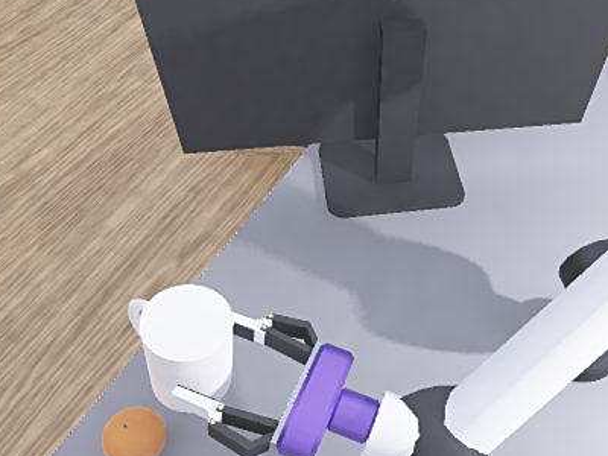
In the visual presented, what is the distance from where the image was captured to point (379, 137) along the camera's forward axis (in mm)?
878

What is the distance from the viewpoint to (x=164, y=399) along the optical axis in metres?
0.62

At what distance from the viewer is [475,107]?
2.885 feet

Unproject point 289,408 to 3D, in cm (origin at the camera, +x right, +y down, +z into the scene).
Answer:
(-1.2, 17.2, 57.4)

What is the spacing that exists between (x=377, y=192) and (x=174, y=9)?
38.2 centimetres

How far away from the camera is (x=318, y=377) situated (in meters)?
0.58

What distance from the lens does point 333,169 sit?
3.222 feet

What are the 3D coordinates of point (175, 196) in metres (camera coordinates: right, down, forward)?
(-0.362, -0.088, 1.857)

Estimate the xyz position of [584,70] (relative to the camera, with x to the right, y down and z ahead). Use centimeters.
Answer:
(40.7, -23.1, 83.8)

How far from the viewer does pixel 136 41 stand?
7.669 feet

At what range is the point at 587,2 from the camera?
754mm

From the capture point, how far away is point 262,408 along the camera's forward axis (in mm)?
749

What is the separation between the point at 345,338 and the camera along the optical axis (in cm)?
80.0
